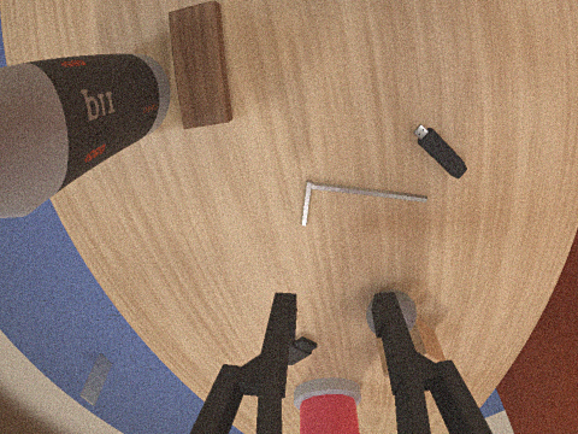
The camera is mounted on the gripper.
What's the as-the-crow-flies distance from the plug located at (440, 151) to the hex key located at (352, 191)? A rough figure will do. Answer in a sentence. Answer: Taking depth into account, the plug located at (440, 151) and the hex key located at (352, 191) are 0.06 m apart.
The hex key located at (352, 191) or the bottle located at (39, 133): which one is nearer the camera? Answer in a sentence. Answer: Of the hex key located at (352, 191) and the bottle located at (39, 133), nearest the camera position is the bottle.
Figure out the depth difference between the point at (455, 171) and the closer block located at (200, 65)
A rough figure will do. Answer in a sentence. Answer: The point at (455, 171) sits deeper in the scene than the block located at (200, 65), by 0.03 m.
